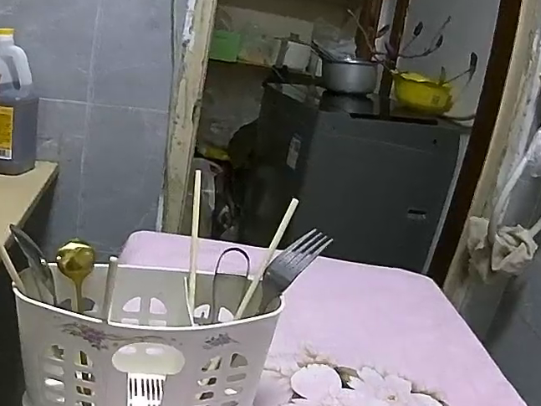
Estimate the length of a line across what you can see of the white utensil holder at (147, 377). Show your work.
Real size ≈ 17.4 cm
Edge pixels: (21, 353), (265, 361)
Size in pixels = √((265 - 21)² + (361 - 353)²) = 244 px
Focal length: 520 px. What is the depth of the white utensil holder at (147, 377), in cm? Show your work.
Depth = focal length × real size / size in pixels = 520 × 17.4 / 244 = 37.1 cm
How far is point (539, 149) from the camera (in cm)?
83.2
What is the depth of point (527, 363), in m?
1.00
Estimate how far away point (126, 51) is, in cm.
85.4
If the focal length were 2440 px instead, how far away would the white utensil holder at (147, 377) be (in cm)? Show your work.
Depth = focal length × real size / size in pixels = 2440 × 17.4 / 244 = 174.0 cm
